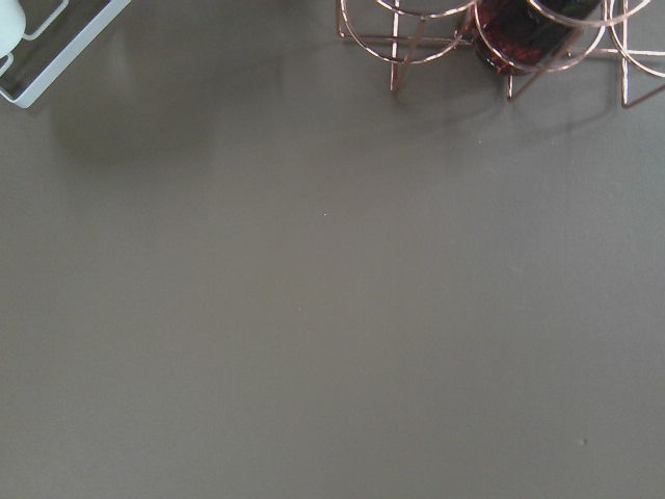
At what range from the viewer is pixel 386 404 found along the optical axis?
364mm

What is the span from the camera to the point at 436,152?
37.2 cm

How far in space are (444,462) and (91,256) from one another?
30.8cm

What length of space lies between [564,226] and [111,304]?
350 millimetres

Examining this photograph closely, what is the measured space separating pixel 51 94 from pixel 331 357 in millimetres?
296

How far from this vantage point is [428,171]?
371 millimetres

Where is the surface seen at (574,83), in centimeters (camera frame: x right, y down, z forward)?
(18.7, -13.1, 37.5)

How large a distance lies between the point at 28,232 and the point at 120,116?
11.2 cm

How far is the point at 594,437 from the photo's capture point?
1.192ft

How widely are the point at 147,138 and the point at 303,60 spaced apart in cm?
13.5

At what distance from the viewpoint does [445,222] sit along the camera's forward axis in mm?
369

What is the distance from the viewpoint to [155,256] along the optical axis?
0.368m

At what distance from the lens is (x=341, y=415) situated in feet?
1.192

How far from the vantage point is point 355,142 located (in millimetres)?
372

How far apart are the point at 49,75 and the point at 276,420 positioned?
1.031ft

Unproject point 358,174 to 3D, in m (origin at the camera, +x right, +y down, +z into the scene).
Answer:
(0.020, -0.060, 0.371)

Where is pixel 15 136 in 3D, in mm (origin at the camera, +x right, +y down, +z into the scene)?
(-245, -89, 371)

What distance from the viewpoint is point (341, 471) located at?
14.24 inches
